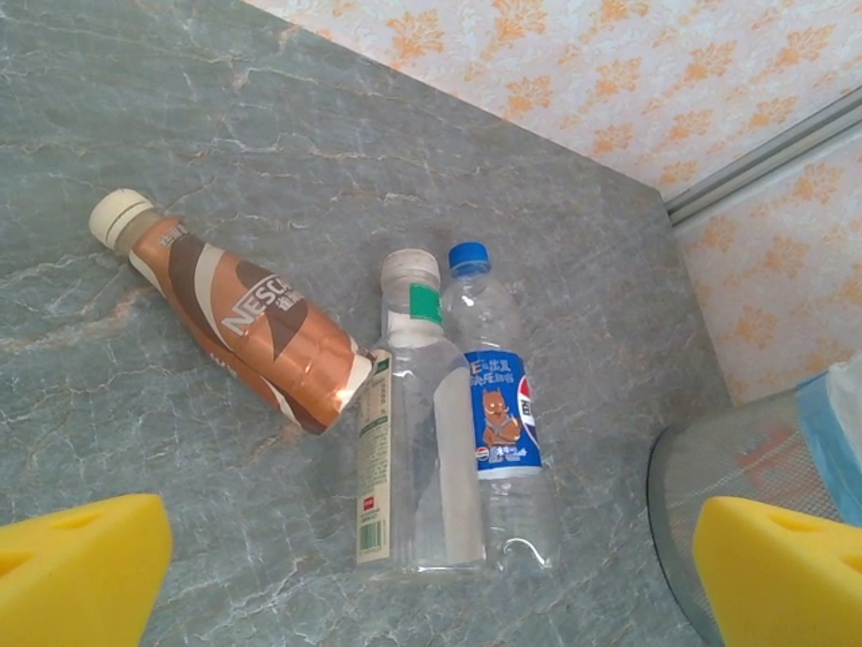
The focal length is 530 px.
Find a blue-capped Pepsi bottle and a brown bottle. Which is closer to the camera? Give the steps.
Blue-capped Pepsi bottle: pixel (482, 322), depth ≈ 36.6 cm
Brown bottle: pixel (244, 313), depth ≈ 26.1 cm
Comparison: 26.1 < 36.6
Closer: brown bottle
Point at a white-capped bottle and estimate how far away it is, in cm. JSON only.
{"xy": [418, 498], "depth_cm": 27.3}
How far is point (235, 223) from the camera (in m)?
0.339
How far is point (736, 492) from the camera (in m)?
0.411
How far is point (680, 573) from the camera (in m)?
0.440
